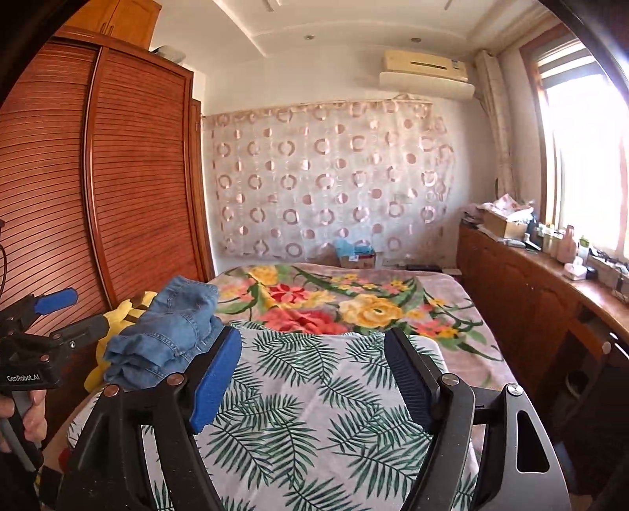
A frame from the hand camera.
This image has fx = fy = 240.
Identify the one closer to the camera: the point at 240,243 or the point at 392,214. Answer in JSON.
Answer:
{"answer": "point at 392,214"}
So how much further back is the point at 260,244 than the point at 508,317, then (metres)? Roughly is fine. Answer in JSON.
Answer:
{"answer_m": 1.3}
How far is the point at 354,463 from where the picture was taken (metres)? Roughly is fine. Answer in JSON.
Answer:
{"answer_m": 0.3}
The point at 267,449 — depth (metres)? Roughly is fine. Answer in JSON.
Answer:
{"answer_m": 0.3}
What's the range from the camera to the point at 324,227 (metres)? Roughly is fine. Answer in JSON.
Answer:
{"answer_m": 2.4}
